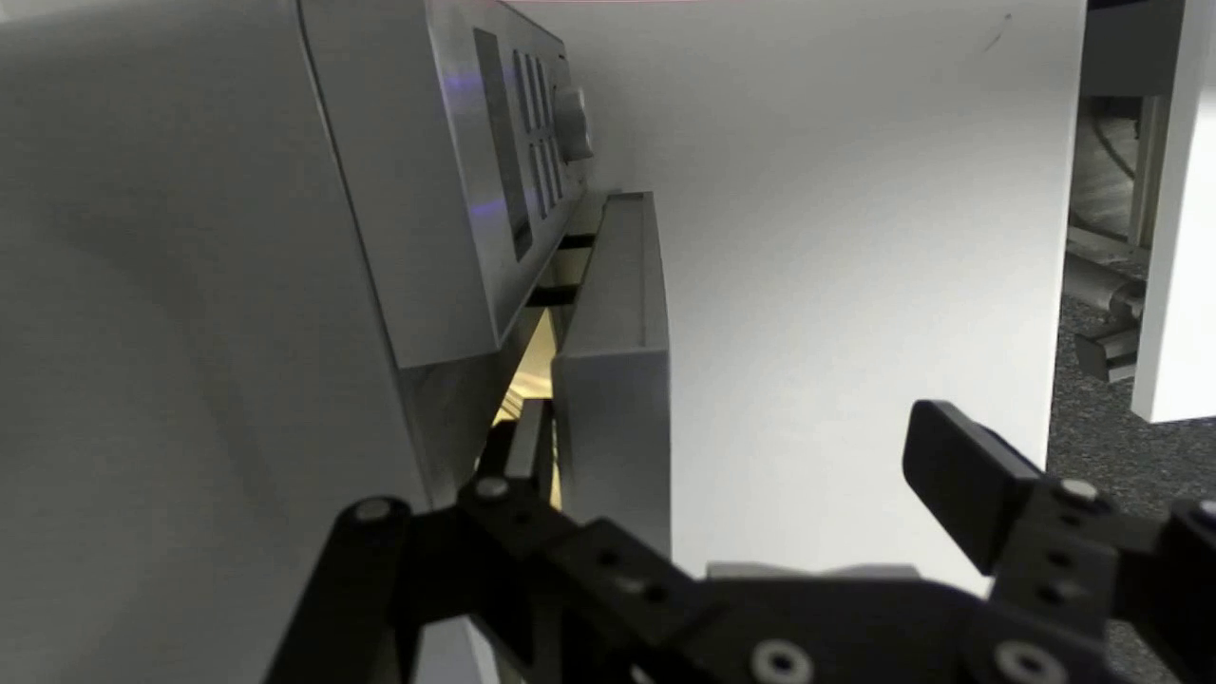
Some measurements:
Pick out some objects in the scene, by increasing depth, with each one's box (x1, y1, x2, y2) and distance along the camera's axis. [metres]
- white panel: [518, 0, 1084, 589], 0.372 m
- white panel: [1132, 0, 1216, 422], 0.559 m
- metal profile bar: [1074, 321, 1140, 383], 0.604 m
- metal profile bar: [1128, 96, 1169, 249], 0.711 m
- metal profile bar: [1067, 225, 1150, 265], 0.897 m

